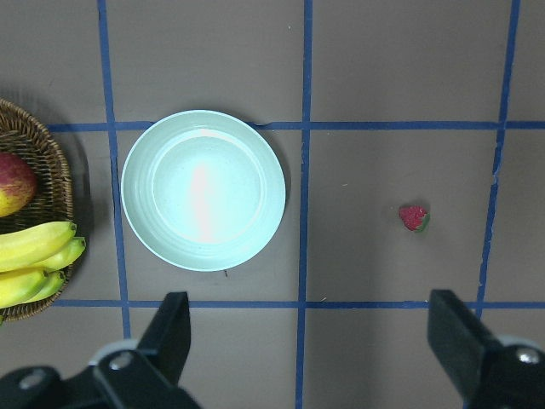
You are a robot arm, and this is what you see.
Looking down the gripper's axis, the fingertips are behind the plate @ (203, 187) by 339 mm.
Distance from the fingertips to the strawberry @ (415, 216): 357 mm.
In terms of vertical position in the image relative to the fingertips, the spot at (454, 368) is further down.
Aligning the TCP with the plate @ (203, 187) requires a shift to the left.
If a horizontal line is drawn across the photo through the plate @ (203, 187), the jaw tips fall below it.
